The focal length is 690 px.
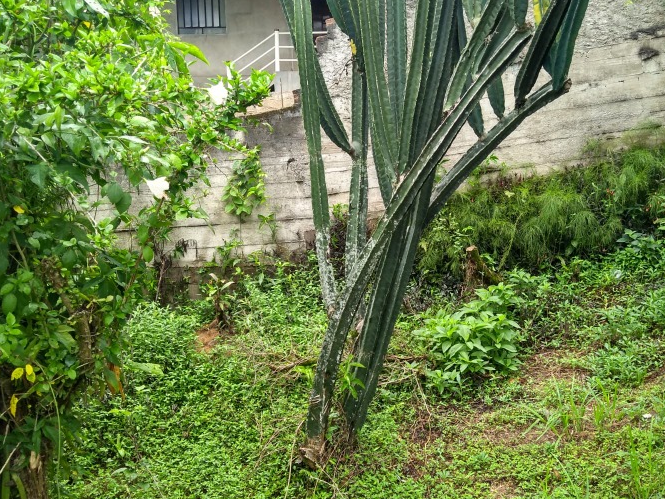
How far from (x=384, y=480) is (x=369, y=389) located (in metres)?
0.50

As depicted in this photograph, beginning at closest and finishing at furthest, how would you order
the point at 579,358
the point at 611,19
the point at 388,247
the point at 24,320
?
the point at 24,320 → the point at 388,247 → the point at 579,358 → the point at 611,19

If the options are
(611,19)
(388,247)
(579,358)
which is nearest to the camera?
(388,247)

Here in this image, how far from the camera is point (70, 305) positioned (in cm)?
274

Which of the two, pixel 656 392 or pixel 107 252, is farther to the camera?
pixel 656 392

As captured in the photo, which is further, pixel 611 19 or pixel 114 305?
pixel 611 19

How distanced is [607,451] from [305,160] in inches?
149

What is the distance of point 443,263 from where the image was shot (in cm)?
574

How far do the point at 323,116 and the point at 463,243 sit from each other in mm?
2179

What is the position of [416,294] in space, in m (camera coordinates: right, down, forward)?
(0.68, 0.36, 5.54)

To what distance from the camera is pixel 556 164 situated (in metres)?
6.26

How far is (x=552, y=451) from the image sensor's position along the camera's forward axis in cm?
376

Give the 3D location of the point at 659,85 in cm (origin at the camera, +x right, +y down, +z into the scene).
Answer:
(296, -149, 616)

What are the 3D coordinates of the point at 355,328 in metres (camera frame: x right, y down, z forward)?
(0.13, 0.45, 3.94)

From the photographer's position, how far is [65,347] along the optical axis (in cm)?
260

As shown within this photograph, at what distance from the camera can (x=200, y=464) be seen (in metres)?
3.99

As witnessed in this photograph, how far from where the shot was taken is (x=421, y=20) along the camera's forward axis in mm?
3479

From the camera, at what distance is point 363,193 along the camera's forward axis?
3877 millimetres

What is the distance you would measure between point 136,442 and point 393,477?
5.08 ft

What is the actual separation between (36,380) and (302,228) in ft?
12.9

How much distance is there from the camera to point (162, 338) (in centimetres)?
503

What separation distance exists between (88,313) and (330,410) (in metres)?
1.52
